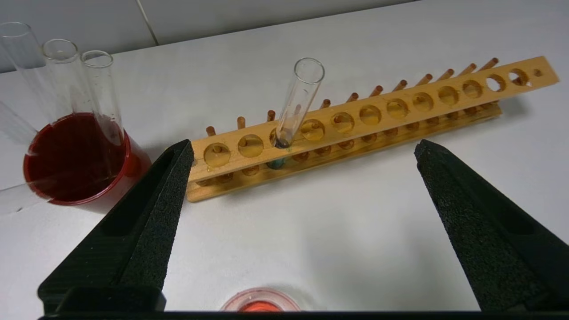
Estimate the true distance between the spot at pixel 366,55 and the dark red cup seen at 77,157.
A) 14.6 inches
B) 5.5 inches
C) 9.0 inches
D) 3.4 inches
Answer: A) 14.6 inches
Quick one: depth of the dark red cup seen at 77,157?
A) 10.6 inches
B) 6.0 inches
C) 18.8 inches
Answer: A) 10.6 inches
Check if the spot at pixel 208,130 is closer to camera than the spot at pixel 95,37.
A) Yes
B) No
Answer: A) Yes
How far off is the spot at pixel 366,55 from whoever took this picture?
A) 10.0 inches
B) 16.0 inches
Answer: B) 16.0 inches
